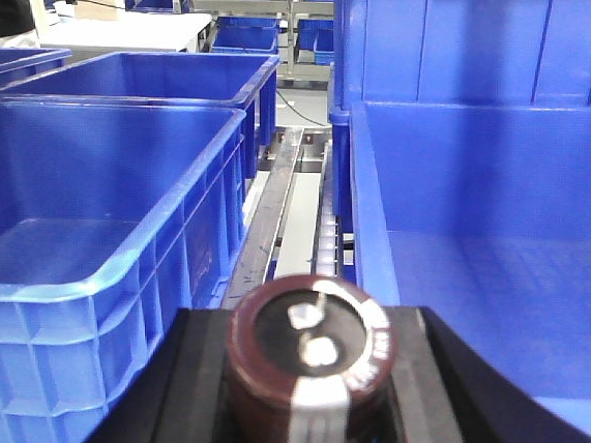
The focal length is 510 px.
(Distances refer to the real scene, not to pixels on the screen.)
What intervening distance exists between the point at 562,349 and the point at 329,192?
431 mm

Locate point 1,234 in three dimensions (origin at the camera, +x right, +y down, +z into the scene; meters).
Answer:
(-0.356, 0.015, 0.641)

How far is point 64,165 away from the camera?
2.120 ft

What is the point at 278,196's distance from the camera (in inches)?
28.65

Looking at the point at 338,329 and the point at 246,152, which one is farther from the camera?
the point at 246,152

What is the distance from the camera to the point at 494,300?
51.5cm

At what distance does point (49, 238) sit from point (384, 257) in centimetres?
50.6

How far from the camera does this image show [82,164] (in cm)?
64.5

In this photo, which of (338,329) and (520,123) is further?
(520,123)

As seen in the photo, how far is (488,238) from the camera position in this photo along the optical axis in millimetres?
618

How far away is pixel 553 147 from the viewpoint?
0.57m

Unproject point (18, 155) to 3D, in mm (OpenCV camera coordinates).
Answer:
(-335, -80, 635)

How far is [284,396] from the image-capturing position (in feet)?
0.25

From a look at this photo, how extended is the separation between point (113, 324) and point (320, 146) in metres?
0.84

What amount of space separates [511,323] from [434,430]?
449 mm

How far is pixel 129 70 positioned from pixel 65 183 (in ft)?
1.40

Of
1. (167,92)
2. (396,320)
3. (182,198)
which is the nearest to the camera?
(396,320)

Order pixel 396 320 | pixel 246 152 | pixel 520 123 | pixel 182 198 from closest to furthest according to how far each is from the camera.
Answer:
pixel 396 320, pixel 182 198, pixel 520 123, pixel 246 152

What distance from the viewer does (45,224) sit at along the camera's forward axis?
0.67 m

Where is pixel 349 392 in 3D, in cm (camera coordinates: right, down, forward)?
(0.8, 2.6, 7.9)

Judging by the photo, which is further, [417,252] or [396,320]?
[417,252]

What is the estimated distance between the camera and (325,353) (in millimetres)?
84

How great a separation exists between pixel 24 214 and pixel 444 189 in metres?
0.53
